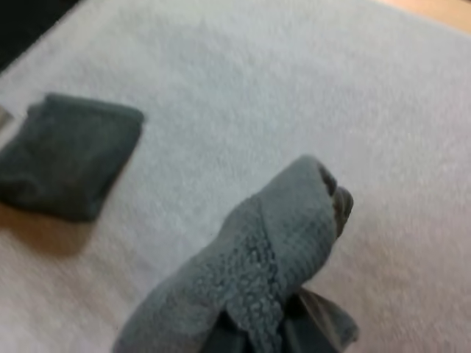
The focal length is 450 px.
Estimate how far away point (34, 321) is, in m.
0.45
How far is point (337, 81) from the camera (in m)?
0.51
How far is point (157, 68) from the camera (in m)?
0.54
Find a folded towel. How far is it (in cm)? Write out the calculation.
Position in the image: (70, 165)
Endpoints: (52, 214), (82, 98)
Size in pixels = √((82 − 52)² + (214 − 98)²) = 120 px
Real size ≈ 13.8 cm
Depth = focal length × real size / size in pixels = 450 × 13.8 / 120 = 51.8 cm
